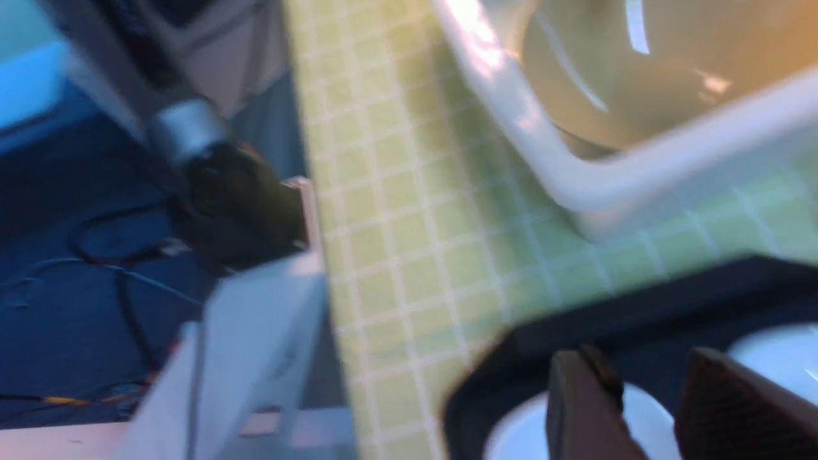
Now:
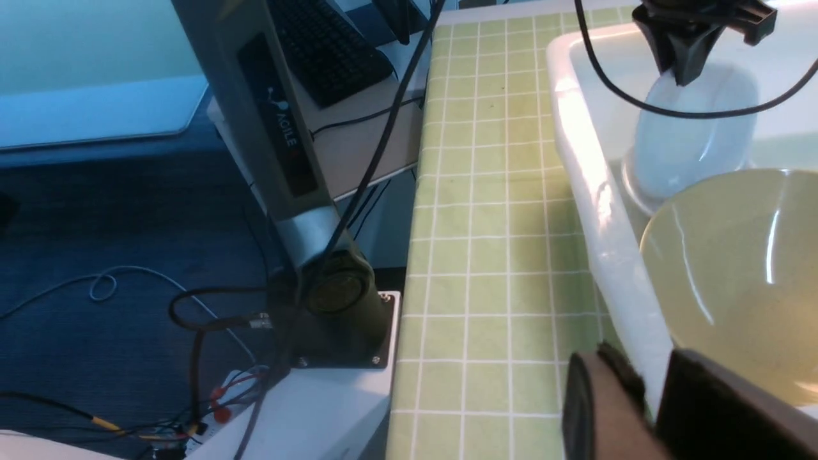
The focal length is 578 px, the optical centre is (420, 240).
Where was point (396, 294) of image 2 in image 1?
[302, 179]
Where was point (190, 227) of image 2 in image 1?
[97, 204]
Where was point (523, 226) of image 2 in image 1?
[409, 77]
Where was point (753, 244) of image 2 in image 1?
[622, 25]
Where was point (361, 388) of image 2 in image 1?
[293, 274]
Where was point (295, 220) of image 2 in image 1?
[162, 117]
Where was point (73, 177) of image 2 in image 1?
out of view
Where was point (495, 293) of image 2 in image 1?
[398, 148]
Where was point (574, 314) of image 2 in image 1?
[475, 143]
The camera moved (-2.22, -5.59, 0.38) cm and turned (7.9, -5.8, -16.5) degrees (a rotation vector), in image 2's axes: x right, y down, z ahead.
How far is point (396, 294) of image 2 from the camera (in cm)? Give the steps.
Match in image 1: (302, 179)
Lens distortion: small
Without the rotation = (302, 179) rotated by (-7.9, 5.8, 16.5) degrees = (372, 236)
Shift in y = 236 - 294 = -58 px
Pixels from centre = 236 - 240 = -4 px
Depth = (focal length × move down - pixels from centre × move ahead) / shift = (578 × (-5.59) - (-4) × 0.38) / (-58) = (-3231.02 - (-1.52)) / (-58) = -3229.5 / (-58) = 55.7 cm
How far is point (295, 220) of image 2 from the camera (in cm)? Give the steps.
Match in image 1: (162, 117)
Lens distortion: small
Without the rotation = (162, 117) rotated by (-7.9, 5.8, 16.5) degrees = (266, 145)
Shift in y = 145 - 220 = -75 px
Pixels from centre = 145 - 240 = -95 px
Depth = (focal length × move down - pixels from centre × move ahead) / shift = (578 × (-5.59) - (-95) × 0.38) / (-75) = (-3231.02 - (-36.1)) / (-75) = -3194.92 / (-75) = 42.6 cm
